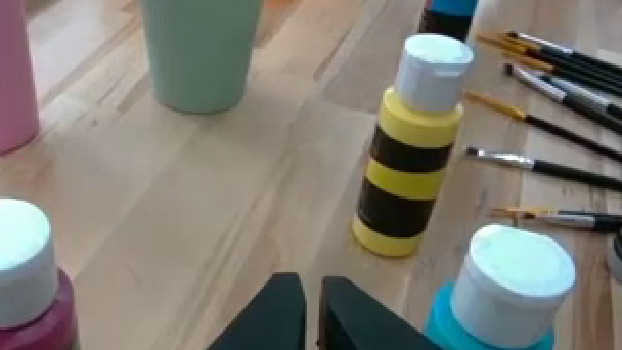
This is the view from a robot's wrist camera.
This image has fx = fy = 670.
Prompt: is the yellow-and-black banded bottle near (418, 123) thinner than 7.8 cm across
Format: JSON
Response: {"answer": true}

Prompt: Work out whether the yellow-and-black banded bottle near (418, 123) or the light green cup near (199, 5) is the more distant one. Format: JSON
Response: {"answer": "light green cup"}

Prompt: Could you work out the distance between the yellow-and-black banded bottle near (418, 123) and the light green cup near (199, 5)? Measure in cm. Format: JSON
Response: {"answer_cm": 14.0}

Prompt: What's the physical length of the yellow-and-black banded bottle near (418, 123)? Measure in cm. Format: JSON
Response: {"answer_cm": 10.1}

